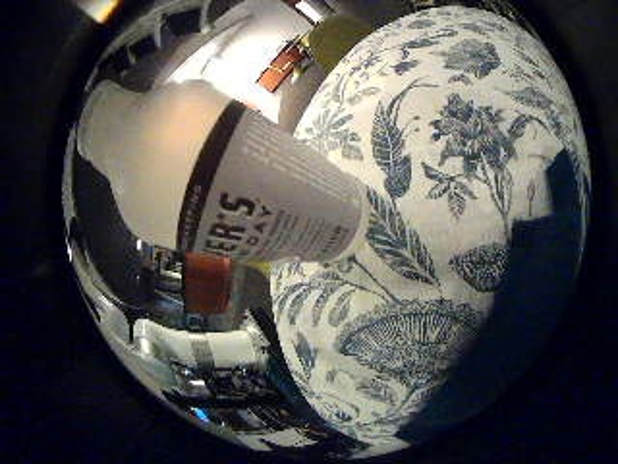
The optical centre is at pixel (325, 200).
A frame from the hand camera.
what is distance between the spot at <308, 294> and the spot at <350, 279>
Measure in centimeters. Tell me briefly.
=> approx 5.4 cm
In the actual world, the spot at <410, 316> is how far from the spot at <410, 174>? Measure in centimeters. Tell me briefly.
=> 10.5 cm
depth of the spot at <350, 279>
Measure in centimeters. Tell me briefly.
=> Looks like 10.9 cm.
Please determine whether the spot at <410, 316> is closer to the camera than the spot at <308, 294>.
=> yes
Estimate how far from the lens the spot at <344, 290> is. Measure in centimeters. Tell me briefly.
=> About 10.9 cm from the camera.
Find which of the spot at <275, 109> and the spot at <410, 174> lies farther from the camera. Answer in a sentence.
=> I'd go with the spot at <275, 109>.
